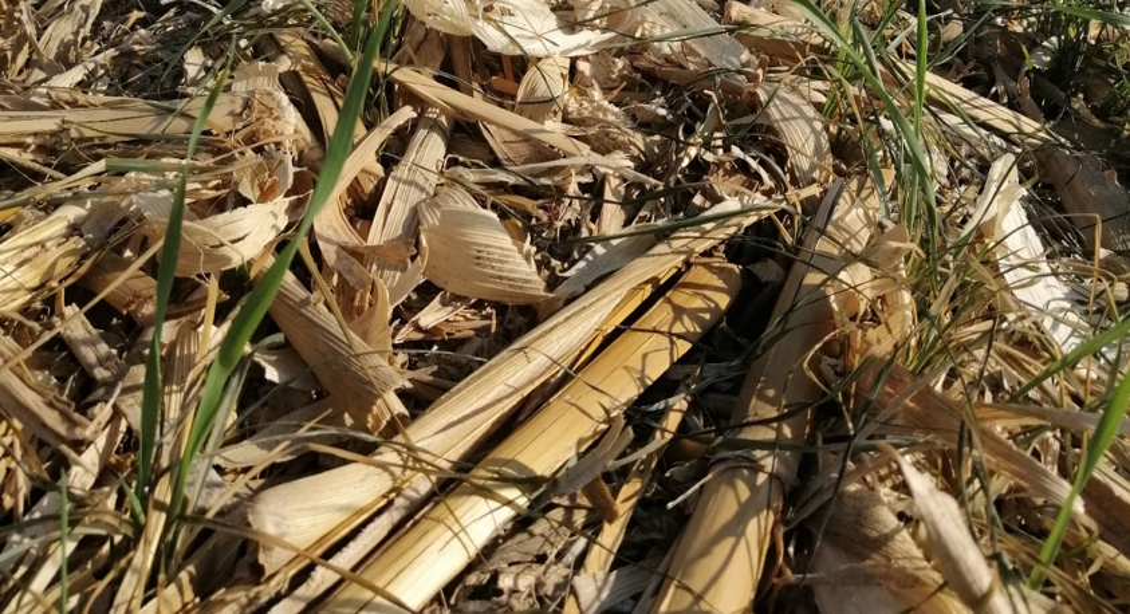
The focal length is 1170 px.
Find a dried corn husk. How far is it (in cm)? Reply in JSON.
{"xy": [477, 397], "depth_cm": 40.5}
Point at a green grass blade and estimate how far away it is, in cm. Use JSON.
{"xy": [165, 290], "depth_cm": 32.7}
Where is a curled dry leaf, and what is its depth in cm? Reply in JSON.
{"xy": [217, 233], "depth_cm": 40.9}
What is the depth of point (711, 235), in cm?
46.1
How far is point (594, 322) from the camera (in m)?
0.432
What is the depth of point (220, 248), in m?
0.414
